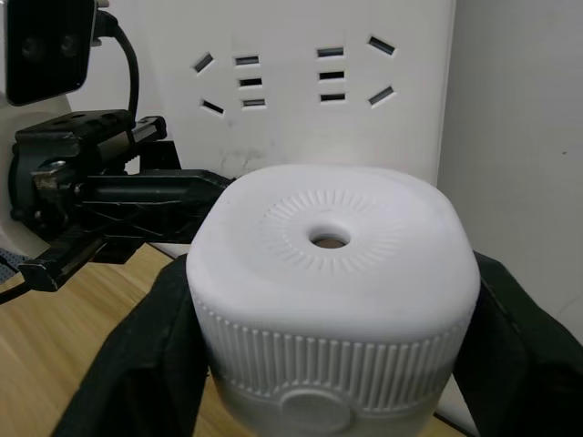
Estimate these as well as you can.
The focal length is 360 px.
The point at (91, 281) — depth? Report lengths in cm.
Answer:
Roughly 41.7 cm
Work out how far the mosquito repellent heater at (332, 290) is from the camera's viewpoint. Report lengths in cm.
Answer:
Roughly 6.1 cm
depth from camera for the point at (352, 272)
Report lengths in cm.
Answer:
Roughly 6.5 cm
Please tell me the depth of the point at (231, 244) as seen from the camera. Report lengths in cm.
Answer:
Roughly 6.9 cm
